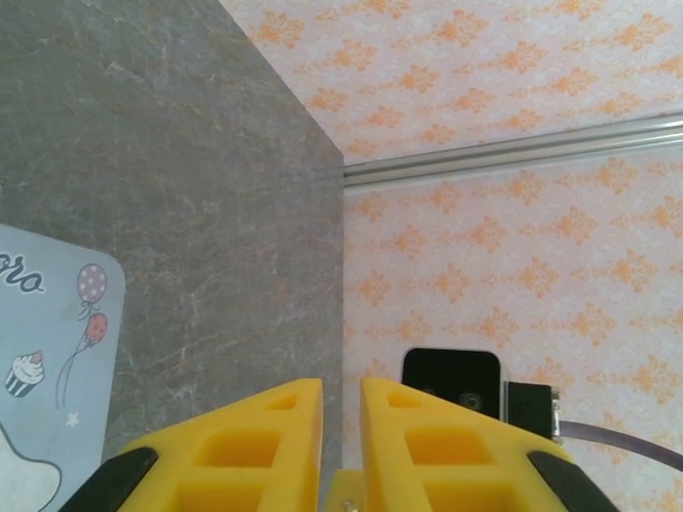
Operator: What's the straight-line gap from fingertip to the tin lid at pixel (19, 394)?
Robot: Roughly 14.1cm
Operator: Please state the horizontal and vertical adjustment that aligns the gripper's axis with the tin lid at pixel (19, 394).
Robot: 11.7cm left / 5.7cm down
